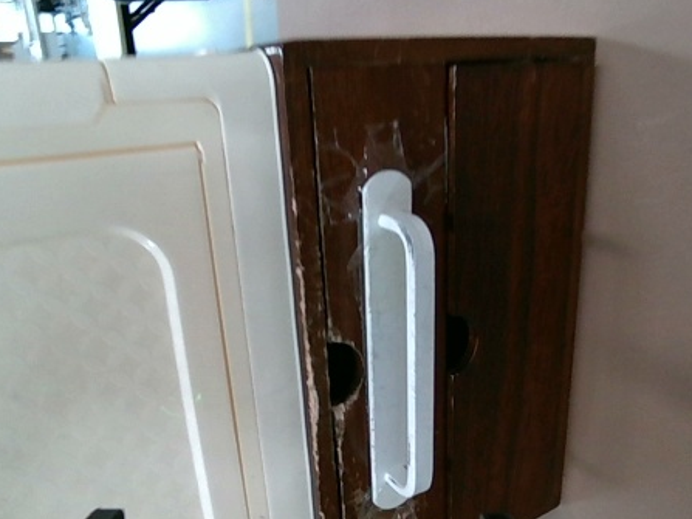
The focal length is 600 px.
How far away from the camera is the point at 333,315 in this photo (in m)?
0.324

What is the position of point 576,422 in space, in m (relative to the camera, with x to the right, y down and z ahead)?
(0.174, 0.123, 0.446)

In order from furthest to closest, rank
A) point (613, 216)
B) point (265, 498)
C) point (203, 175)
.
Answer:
1. point (613, 216)
2. point (265, 498)
3. point (203, 175)

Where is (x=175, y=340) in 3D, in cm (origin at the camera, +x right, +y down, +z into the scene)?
(-8.4, 4.0, 29.2)

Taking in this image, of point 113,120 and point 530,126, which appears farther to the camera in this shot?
point 530,126

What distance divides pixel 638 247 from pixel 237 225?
24.6 centimetres

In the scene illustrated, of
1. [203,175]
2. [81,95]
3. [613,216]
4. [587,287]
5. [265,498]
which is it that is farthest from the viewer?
[587,287]

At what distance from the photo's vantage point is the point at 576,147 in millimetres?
383

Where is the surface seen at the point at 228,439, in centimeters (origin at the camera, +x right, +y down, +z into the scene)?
(-6.4, 9.7, 31.8)

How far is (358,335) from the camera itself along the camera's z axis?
33.5 cm

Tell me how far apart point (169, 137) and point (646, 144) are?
26.7 cm

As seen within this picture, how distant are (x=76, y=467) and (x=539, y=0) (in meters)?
0.389

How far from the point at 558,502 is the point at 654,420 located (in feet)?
0.440

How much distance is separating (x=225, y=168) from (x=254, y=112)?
2.9 cm

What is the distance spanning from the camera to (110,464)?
0.952 feet

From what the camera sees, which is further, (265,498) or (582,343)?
(582,343)

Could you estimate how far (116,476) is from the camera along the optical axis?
293mm

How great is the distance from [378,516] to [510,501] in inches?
4.87

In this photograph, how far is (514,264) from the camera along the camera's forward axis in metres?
0.381

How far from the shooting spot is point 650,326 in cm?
37.4

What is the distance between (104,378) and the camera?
27.9 centimetres

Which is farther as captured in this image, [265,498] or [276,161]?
[265,498]

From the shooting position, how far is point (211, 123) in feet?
0.908
